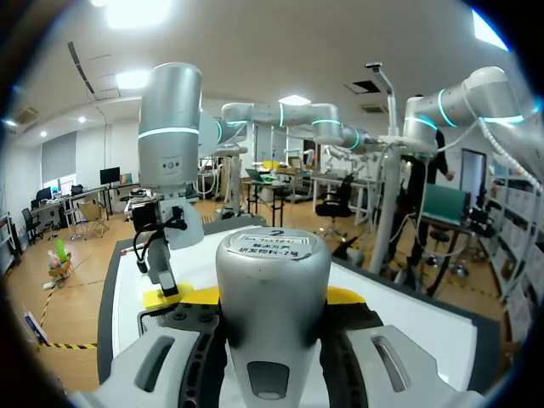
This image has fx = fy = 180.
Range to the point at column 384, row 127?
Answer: roughly 3804 millimetres
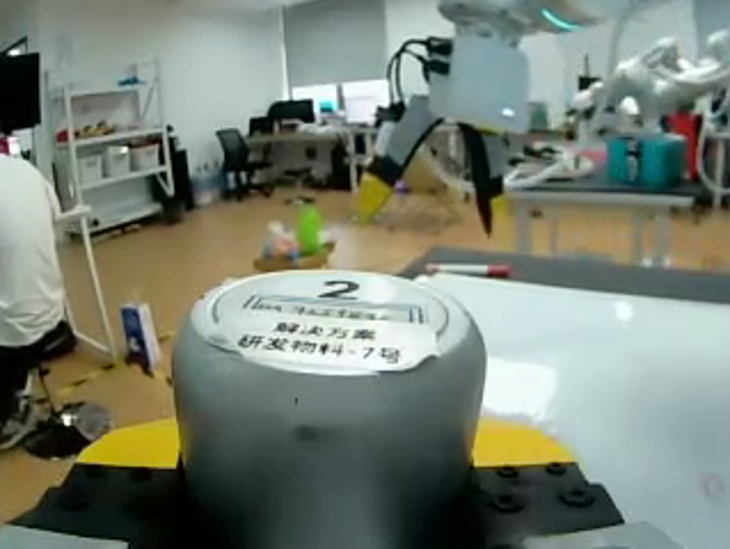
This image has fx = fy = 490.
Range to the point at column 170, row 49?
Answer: roughly 4690 millimetres
